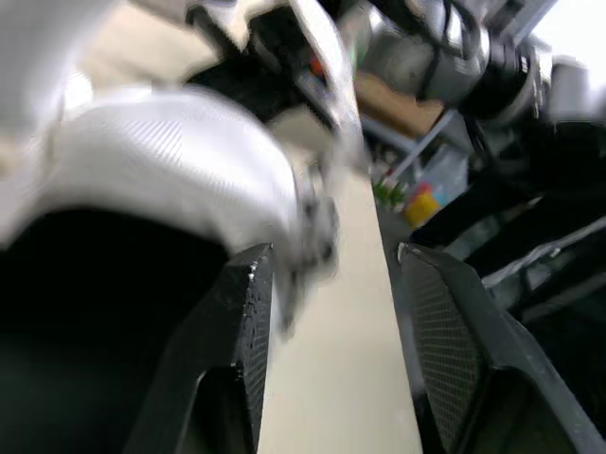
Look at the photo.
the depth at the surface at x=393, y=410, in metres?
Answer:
It's roughly 0.185 metres from the lens.
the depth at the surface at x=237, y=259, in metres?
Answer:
It's roughly 0.081 metres from the lens.
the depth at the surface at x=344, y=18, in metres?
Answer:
It's roughly 0.179 metres from the lens.
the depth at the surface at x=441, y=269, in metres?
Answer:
It's roughly 0.076 metres from the lens.
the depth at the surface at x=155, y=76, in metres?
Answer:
It's roughly 0.253 metres from the lens.
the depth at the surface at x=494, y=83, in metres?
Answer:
It's roughly 0.276 metres from the lens.
